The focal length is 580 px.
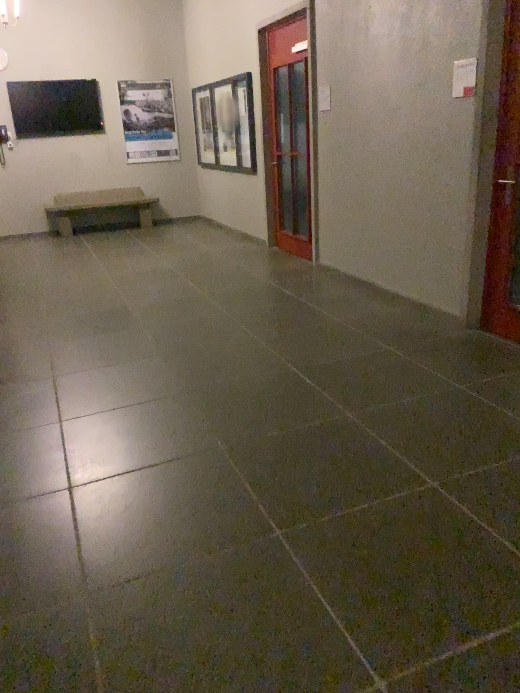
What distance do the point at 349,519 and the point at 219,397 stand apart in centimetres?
124

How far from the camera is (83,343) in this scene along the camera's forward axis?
4.20m

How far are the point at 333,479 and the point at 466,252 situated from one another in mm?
2152

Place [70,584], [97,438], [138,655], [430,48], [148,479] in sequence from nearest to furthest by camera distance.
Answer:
[138,655] → [70,584] → [148,479] → [97,438] → [430,48]

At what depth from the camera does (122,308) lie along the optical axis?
4.97m

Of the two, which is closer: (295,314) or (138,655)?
(138,655)

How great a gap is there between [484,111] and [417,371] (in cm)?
166

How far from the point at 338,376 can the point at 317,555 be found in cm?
150

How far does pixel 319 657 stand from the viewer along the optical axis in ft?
5.28

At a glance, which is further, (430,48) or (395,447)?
(430,48)

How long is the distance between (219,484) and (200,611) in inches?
26.9

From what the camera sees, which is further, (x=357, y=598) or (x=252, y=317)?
(x=252, y=317)

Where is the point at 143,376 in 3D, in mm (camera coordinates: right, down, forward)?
(-714, 232, 3566)

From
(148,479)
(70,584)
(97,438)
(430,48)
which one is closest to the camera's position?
(70,584)

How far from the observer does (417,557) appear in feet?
6.40

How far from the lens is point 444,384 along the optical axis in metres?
3.18

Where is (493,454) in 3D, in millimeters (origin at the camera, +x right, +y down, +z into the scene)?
(1025, 508, 2521)

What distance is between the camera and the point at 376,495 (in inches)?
89.9

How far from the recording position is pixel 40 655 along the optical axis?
167cm

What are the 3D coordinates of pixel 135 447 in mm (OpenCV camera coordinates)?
(-593, 518, 2766)

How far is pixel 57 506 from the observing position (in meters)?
2.36

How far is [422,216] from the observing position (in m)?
4.28

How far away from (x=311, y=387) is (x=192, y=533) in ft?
4.33
